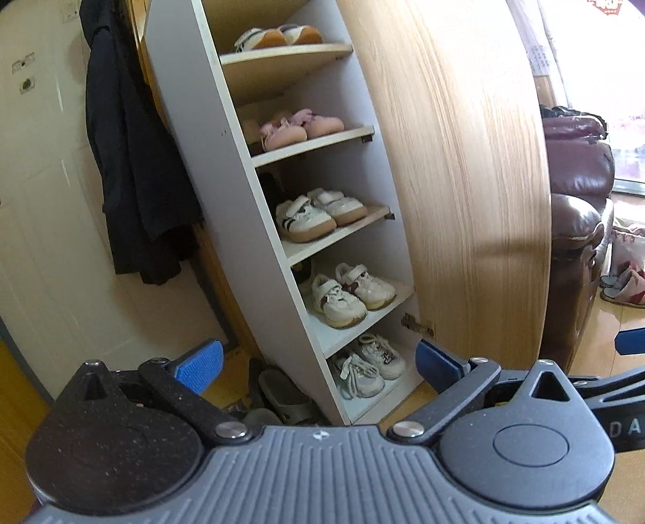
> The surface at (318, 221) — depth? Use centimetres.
around 51.7 cm
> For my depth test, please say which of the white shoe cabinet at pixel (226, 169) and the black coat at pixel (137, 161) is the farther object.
the black coat
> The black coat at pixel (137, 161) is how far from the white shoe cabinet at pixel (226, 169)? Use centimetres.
around 32.2 cm
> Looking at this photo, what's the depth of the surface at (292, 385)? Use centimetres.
around 76.7 cm
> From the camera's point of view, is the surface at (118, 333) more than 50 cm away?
yep
